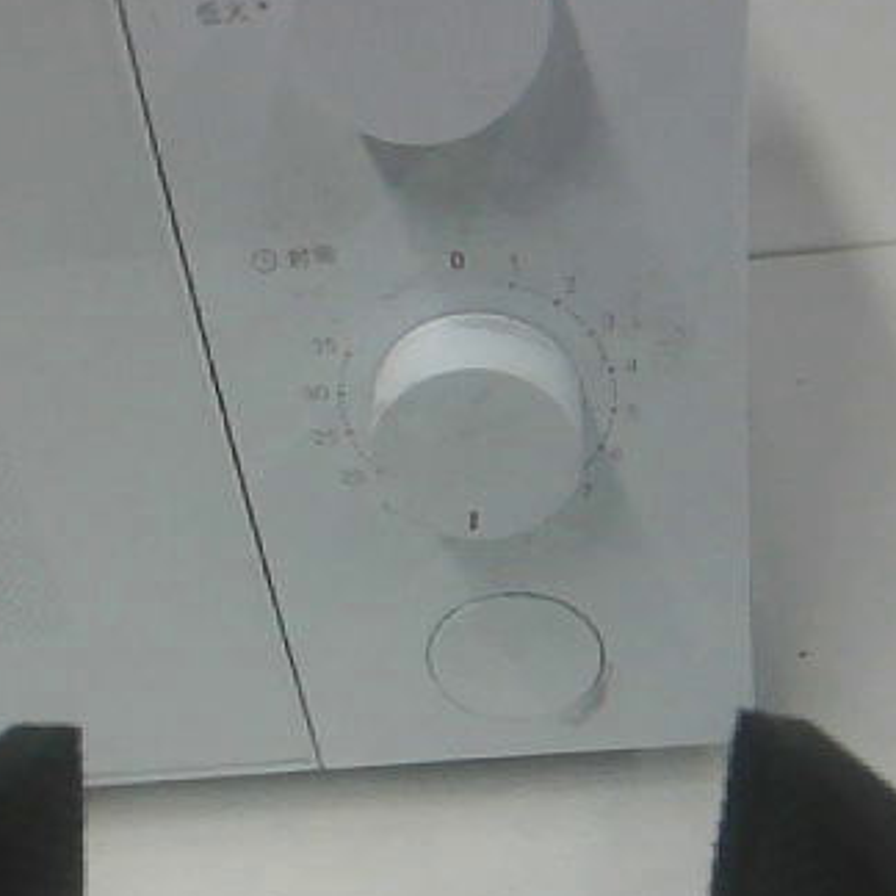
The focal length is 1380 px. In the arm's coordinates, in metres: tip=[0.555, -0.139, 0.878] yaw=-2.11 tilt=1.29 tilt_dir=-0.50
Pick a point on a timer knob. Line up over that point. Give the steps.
Timer knob: at (474, 421)
Where the gripper would land: below the picture
Error right in the picture: about 0.011 m
Error up in the picture: about 0.108 m
Picture right, in the arm's axes = (cos(yaw), sin(yaw)) = (cos(-2.11), sin(-2.11)) = (-0.513, -0.858)
Picture up, in the arm's axes = (-sin(yaw), cos(yaw)) = (0.858, -0.513)
Move = error right * picture right + error up * picture up = 0.011 * (-0.513, -0.858) + 0.108 * (0.858, -0.513) = (0.087, -0.065) m
Target = tip + move = (0.555, -0.139) + (0.087, -0.065) = (0.642, -0.204) m
Length of the move = sqrt(0.087^2 + (-0.065)^2) = 0.109 m
Lined up before the move (within 0.02 m)? 0.109 >= 0.02, so no
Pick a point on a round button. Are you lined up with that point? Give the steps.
Round button: at (512, 659)
Where the gripper would land: below the picture
Error right in the picture: about 0.013 m
Error up in the picture: about 0.122 m
Picture right, in the arm's axes = (cos(yaw), sin(yaw)) = (cos(-2.11), sin(-2.11)) = (-0.513, -0.858)
Picture up, in the arm's axes = (-sin(yaw), cos(yaw)) = (0.858, -0.513)
Move = error right * picture right + error up * picture up = 0.013 * (-0.513, -0.858) + 0.122 * (0.858, -0.513) = (0.098, -0.074) m
Target = tip + move = (0.555, -0.139) + (0.098, -0.074) = (0.653, -0.213) m
Length of the move = sqrt(0.098^2 + (-0.074)^2) = 0.123 m
Lined up (within 0.02 m)? 0.123 >= 0.02, so no
